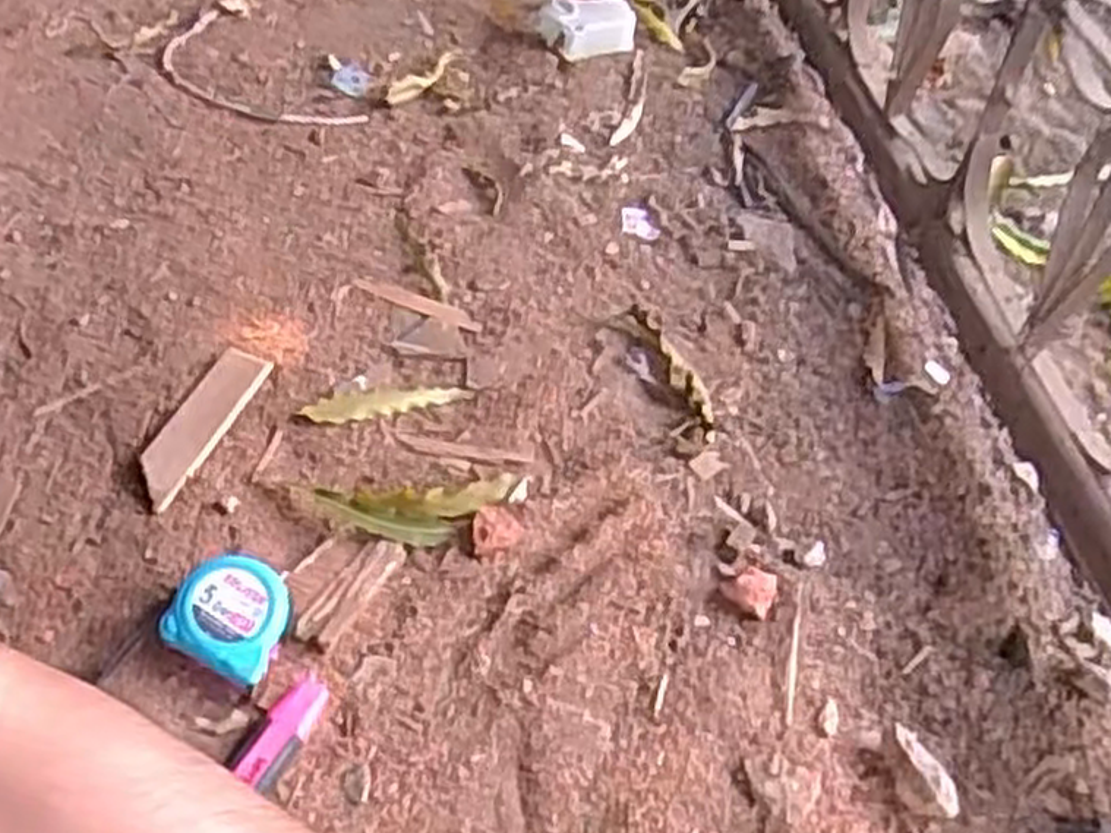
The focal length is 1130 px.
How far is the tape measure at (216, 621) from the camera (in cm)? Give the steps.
Opposite edges: (261, 560), (203, 666)
True size ≈ 6.9 cm
Size in the image = sqrt((261 - 203)^2 + (666 - 560)^2) = 121 px
Depth = focal length * true size / size in the image = 1130 * 6.9 / 121 = 64.4 cm
